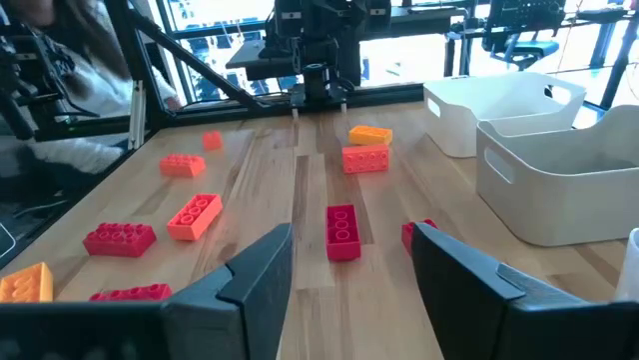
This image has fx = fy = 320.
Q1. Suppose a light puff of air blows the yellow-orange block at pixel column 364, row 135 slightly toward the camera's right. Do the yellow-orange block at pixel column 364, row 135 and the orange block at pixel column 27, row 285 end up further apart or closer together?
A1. further apart

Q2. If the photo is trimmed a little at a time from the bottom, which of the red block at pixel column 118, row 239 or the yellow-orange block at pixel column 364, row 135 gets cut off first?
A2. the red block

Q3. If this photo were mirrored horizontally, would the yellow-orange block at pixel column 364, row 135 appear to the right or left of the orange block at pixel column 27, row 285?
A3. left

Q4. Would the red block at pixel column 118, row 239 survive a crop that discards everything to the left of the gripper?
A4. no

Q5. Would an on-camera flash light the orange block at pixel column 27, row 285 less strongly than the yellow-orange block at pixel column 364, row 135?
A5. no

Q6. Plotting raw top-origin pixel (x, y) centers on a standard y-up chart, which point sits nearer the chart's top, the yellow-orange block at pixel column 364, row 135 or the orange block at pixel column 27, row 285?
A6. the orange block

